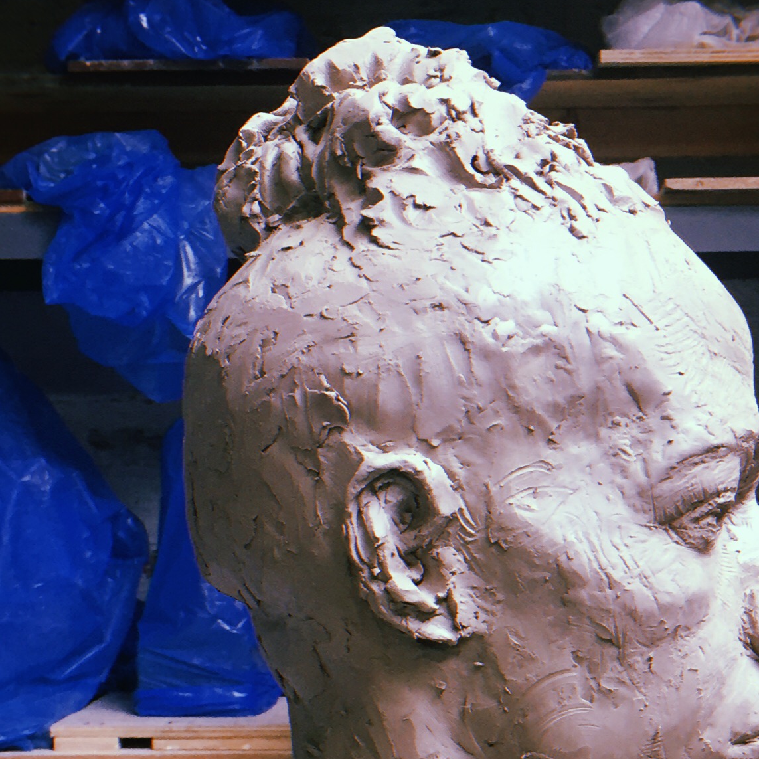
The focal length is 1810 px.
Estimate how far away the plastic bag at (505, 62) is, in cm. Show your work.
Edges: (388, 23), (591, 68)
Actual size: about 32.9 cm
Size in pixels = sqrt((591 - 388)^2 + (68 - 23)^2) = 208 px
Distance from the camera = focal length * actual size / size in pixels = 1810 * 32.9 / 208 = 286.3 cm
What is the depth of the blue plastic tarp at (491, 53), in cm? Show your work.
Edges: (387, 23), (592, 67)
Actual size: about 33.1 cm
Size in pixels = sqrt((592 - 387)^2 + (67 - 23)^2) = 210 px
Distance from the camera = focal length * actual size / size in pixels = 1810 * 33.1 / 210 = 285.3 cm
